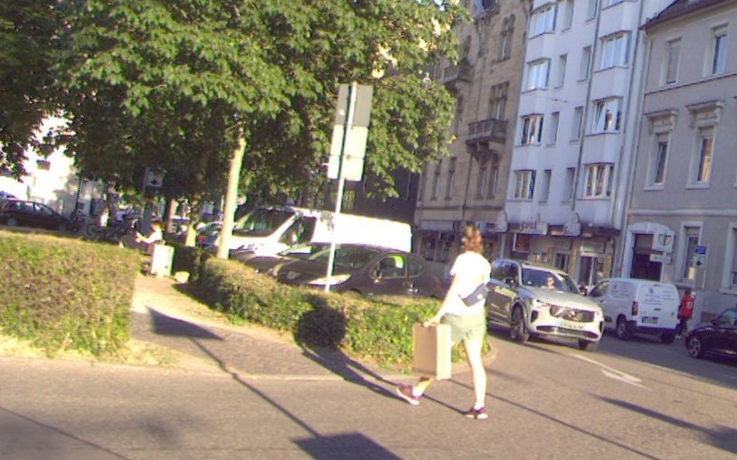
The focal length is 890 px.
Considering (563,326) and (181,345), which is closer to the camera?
(181,345)

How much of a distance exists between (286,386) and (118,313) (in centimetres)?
175

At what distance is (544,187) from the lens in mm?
43280

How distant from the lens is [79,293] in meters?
9.07

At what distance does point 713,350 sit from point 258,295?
13.7m

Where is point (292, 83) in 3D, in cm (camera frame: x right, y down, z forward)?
(-148, -293, 1940)

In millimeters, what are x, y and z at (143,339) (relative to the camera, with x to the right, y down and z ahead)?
(-2385, 1164, 10451)

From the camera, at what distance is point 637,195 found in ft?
114

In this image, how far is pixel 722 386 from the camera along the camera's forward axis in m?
15.5

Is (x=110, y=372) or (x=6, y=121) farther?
(x=6, y=121)

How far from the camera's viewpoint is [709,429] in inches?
379

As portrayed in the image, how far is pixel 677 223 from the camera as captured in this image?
3156 cm

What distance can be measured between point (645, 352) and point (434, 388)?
1567 cm

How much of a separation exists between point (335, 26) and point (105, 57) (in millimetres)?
4253

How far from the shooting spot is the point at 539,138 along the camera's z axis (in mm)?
47705

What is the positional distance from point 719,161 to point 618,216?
660 cm

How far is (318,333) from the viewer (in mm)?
12016

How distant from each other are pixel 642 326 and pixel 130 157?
14.6m

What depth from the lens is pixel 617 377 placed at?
1431cm

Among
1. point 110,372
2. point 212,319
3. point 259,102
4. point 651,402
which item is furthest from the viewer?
point 259,102

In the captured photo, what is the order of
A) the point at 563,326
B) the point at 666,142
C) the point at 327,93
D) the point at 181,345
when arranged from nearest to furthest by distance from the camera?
the point at 181,345 → the point at 563,326 → the point at 327,93 → the point at 666,142

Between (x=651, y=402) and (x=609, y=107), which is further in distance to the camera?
(x=609, y=107)

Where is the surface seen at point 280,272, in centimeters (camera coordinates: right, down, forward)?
(-152, 76, 1696)
